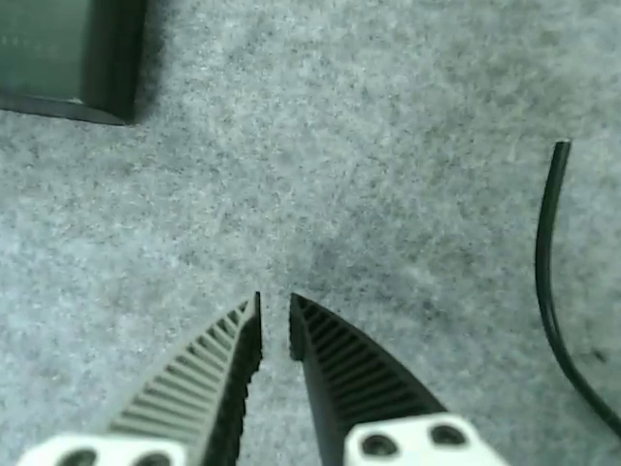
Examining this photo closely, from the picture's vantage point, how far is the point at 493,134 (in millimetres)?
139

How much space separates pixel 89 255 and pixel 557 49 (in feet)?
0.531

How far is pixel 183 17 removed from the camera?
0.454ft

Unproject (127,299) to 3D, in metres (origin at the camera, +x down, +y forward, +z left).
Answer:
(0.023, 0.142, 0.055)

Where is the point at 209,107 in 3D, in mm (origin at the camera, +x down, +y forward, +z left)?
(-38, 139, 29)

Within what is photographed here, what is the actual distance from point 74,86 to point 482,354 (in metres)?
0.144

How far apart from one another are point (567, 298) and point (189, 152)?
0.129 metres

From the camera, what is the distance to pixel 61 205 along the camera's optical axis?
0.465 feet

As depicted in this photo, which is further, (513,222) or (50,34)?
(513,222)

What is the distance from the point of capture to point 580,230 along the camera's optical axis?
141 mm

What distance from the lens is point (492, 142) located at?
0.140 meters

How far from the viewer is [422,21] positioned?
0.451 ft

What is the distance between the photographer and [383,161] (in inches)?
5.49

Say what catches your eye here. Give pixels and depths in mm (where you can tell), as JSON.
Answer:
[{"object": "black box", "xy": [59, 57], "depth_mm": 117}, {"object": "black cable", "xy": [544, 253]}]

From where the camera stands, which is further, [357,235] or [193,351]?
[357,235]

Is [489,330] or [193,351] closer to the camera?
[193,351]

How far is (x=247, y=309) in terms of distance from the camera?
114mm

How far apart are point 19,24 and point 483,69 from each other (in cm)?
13.3
